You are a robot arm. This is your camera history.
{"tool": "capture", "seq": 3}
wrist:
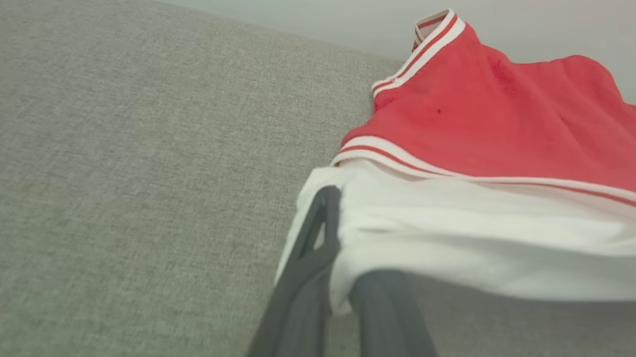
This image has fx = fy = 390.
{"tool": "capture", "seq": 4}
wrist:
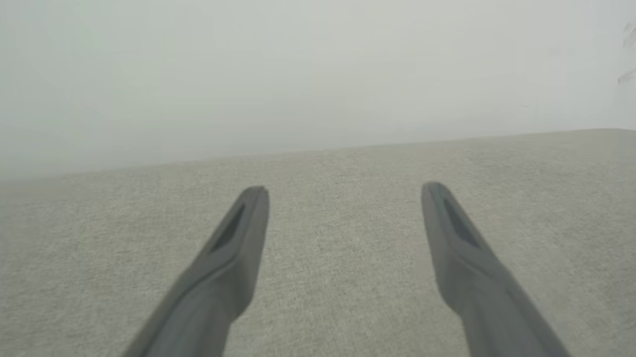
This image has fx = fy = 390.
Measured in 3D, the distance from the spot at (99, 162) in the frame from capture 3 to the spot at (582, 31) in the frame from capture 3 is 49.0 cm.
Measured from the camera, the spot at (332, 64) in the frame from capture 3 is 27.7 cm away.
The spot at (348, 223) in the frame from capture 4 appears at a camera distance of 29.4 cm.
